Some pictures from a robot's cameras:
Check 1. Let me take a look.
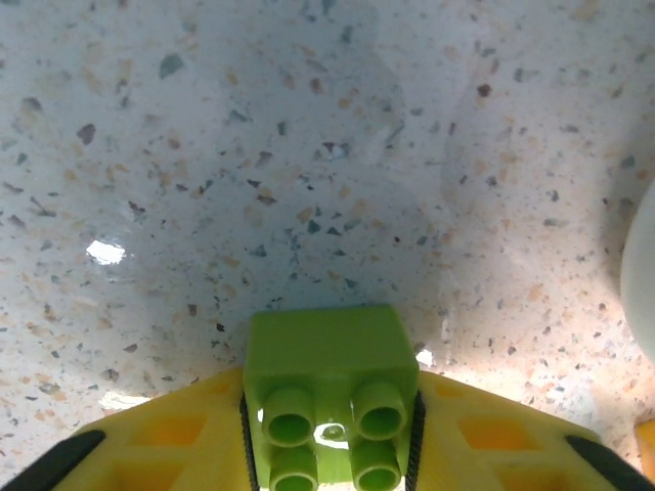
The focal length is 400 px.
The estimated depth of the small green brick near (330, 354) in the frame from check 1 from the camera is 75 mm.
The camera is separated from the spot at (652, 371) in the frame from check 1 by 105 mm.
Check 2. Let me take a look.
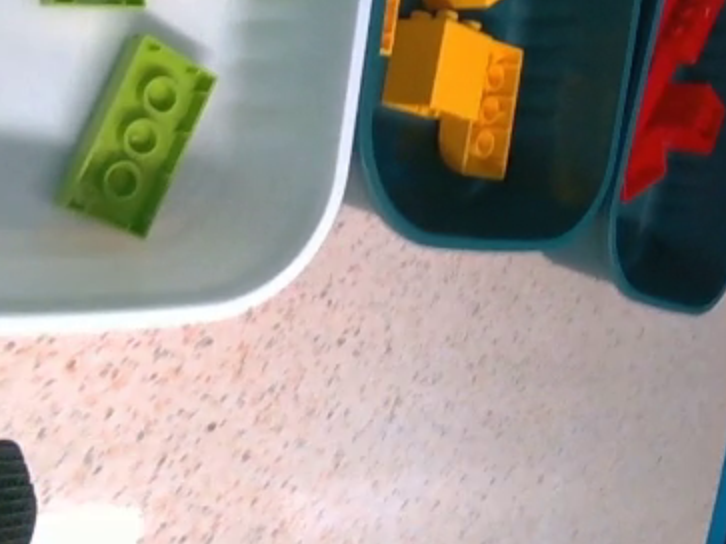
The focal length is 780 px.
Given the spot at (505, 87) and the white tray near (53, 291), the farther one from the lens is the spot at (505, 87).
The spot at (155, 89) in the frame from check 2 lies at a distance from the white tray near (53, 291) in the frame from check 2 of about 84 mm.
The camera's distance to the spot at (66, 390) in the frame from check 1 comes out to 90 mm.
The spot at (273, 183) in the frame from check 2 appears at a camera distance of 277 mm.
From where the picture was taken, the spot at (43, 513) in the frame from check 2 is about 286 mm away.
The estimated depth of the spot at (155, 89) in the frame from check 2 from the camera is 266 mm.
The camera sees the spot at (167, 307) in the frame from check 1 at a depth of 83 mm.
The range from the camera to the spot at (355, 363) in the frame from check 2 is 372 mm.
